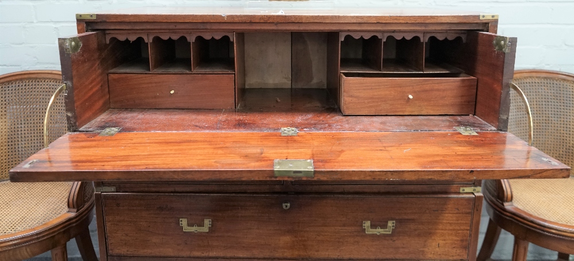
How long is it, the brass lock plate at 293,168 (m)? 0.07
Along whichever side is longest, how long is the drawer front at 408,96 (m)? 0.30
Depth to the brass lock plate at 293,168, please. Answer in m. 1.16
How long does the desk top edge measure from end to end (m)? 0.92
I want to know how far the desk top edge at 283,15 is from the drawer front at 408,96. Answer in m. 0.34
